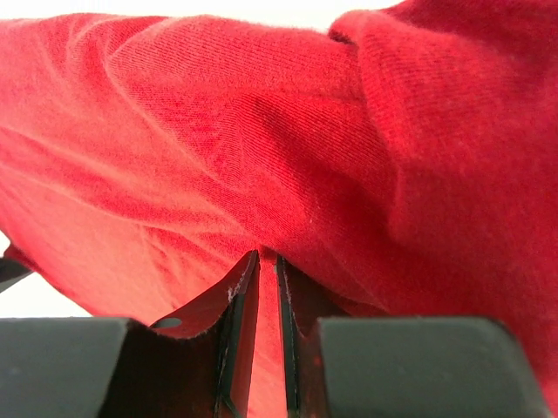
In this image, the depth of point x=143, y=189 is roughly 171 mm.
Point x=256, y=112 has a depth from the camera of 104 mm.
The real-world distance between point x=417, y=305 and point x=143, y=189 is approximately 135 mm.
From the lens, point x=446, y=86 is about 73 mm away.
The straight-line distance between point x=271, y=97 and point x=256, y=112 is 7 mm.
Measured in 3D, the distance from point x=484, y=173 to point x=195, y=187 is 105 mm.
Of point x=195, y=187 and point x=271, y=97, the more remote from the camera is point x=195, y=187.
